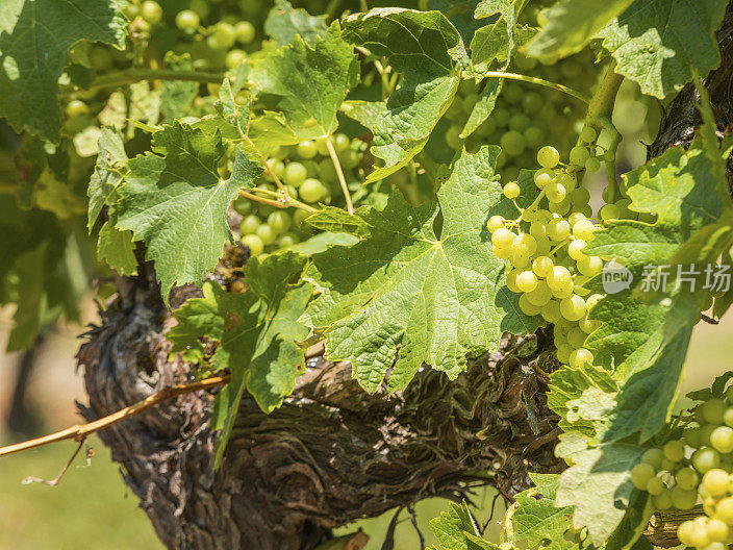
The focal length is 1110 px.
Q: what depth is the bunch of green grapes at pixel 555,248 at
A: Relative to the camera, the bunch of green grapes at pixel 555,248 sits at a depth of 66.2 cm.
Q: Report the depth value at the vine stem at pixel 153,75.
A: Relative to the camera, the vine stem at pixel 153,75 sits at a depth of 92.1 cm.
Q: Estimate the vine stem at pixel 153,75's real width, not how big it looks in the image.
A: Edge to edge, the vine stem at pixel 153,75 spans 0.8 cm.
